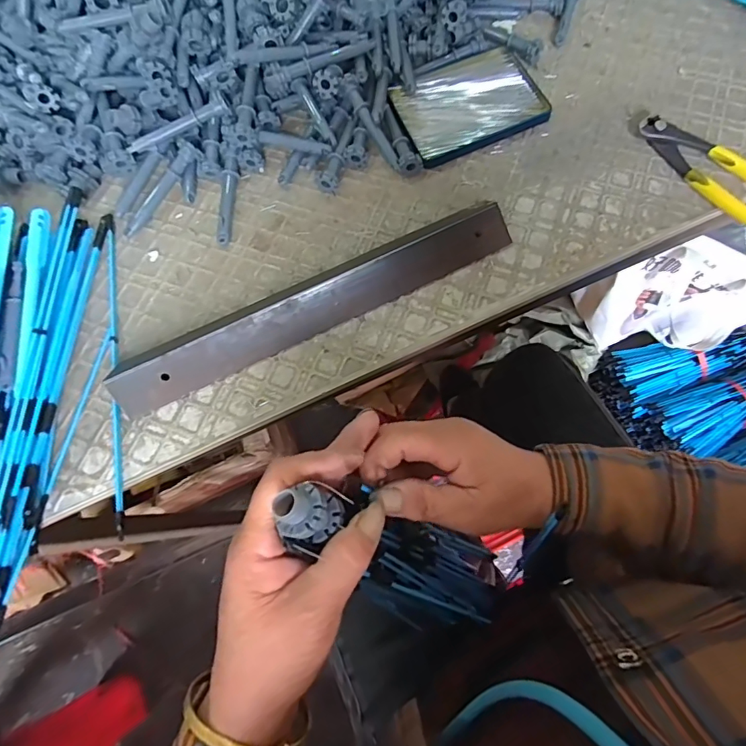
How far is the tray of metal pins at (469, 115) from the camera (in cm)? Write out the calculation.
Edge pixels: (403, 132), (532, 79)
Actual span ≈ 13.1 cm
Apparent span = √((532 - 403)² + (132 - 79)²) = 139 px
Focal length ≈ 460 px
Depth = focal length · actual span / apparent span = 460 · 13.1 / 139 = 43.4 cm
